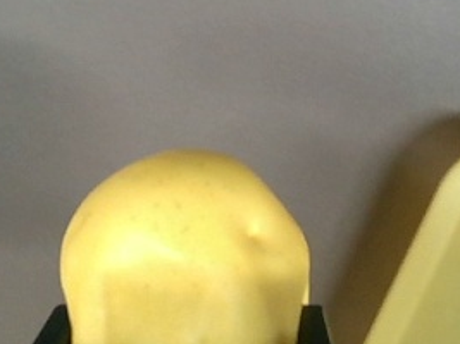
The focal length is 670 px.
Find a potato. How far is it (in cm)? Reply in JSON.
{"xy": [183, 282], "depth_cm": 13.5}
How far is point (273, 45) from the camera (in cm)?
29.1
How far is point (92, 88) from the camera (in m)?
0.294
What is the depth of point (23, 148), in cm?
30.1
